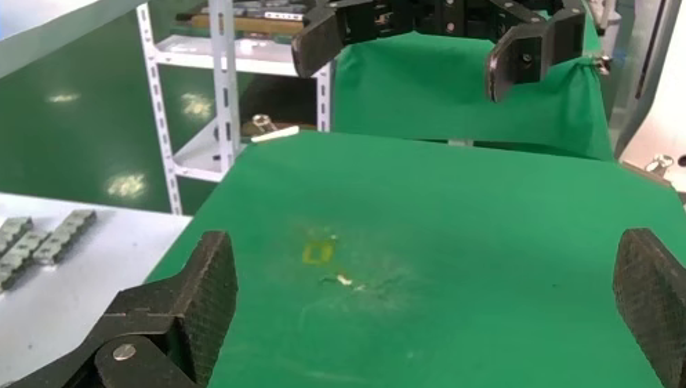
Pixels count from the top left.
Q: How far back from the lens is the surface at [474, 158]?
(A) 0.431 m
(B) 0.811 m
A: (B) 0.811 m
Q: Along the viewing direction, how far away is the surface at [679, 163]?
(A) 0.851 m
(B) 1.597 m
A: (B) 1.597 m
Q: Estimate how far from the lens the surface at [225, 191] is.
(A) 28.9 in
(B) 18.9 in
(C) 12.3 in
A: (A) 28.9 in
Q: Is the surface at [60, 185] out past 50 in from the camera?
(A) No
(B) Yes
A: (B) Yes
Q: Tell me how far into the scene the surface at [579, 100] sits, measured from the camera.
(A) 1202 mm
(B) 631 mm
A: (A) 1202 mm
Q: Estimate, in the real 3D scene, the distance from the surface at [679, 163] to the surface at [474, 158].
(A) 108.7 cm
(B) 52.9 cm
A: (A) 108.7 cm
